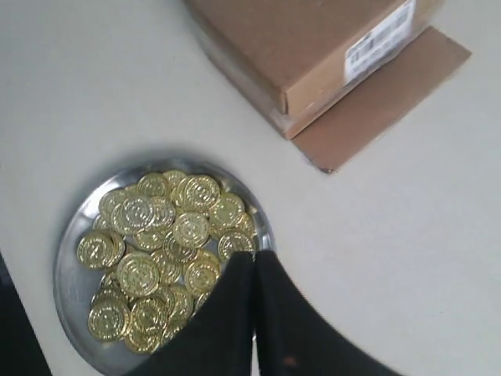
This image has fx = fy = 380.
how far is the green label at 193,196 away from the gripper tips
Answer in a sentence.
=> I can't answer that: there isn't a green label in the photo.
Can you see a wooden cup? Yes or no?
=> no
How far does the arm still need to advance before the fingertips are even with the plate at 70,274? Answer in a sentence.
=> Depth-wise, along the approach, the plate at 70,274 lies in front of the fingers by 0.207 metres.
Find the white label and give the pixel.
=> 379,41
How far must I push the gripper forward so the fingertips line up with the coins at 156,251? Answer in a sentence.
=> Measured along the approach axis, the fingertips are short of the coins at 156,251 by 0.214 metres.
